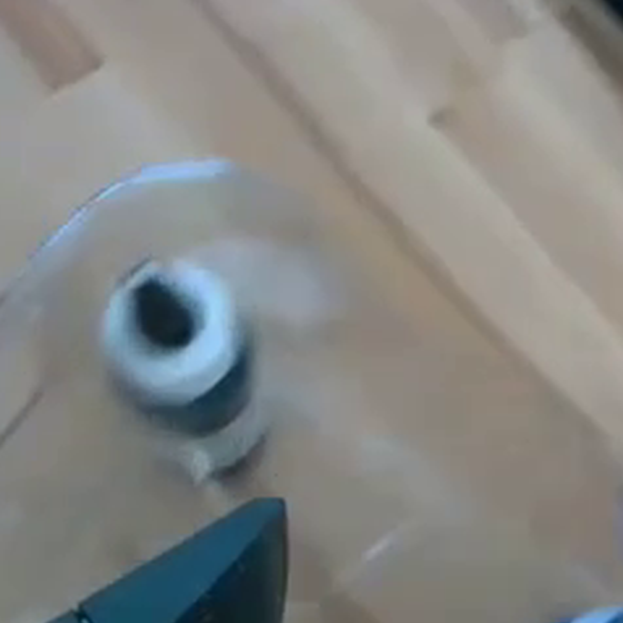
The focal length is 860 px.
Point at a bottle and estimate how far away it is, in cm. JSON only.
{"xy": [174, 328], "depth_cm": 18.8}
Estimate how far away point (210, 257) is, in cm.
30.2
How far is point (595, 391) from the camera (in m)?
0.308
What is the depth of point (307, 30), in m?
0.336
